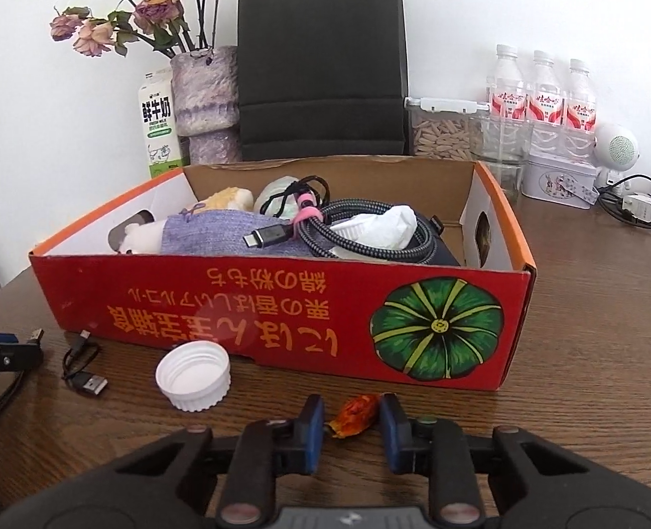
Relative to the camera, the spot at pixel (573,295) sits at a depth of 245 mm.
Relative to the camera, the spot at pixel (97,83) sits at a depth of 721 mm.
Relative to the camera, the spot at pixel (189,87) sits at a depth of 546 mm.
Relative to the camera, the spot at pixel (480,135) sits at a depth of 469 mm.
